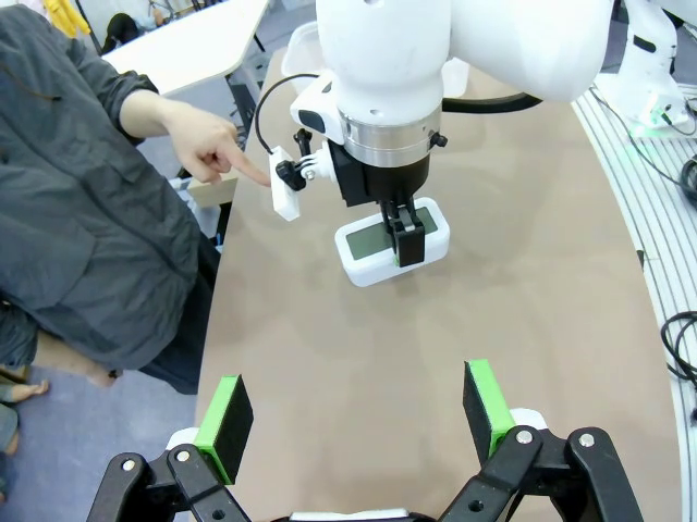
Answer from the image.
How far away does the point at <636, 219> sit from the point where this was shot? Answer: It's roughly 60.1 centimetres from the lens.
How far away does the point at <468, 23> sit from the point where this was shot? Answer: It's roughly 20.7 centimetres from the lens.
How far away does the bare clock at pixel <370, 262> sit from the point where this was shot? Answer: It's roughly 46.7 centimetres from the lens.
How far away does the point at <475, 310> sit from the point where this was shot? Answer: It's roughly 45.9 centimetres from the lens.
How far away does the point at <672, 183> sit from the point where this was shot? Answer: It's roughly 62.0 centimetres from the lens.
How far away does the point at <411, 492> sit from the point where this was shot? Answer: It's roughly 37.4 centimetres from the lens.
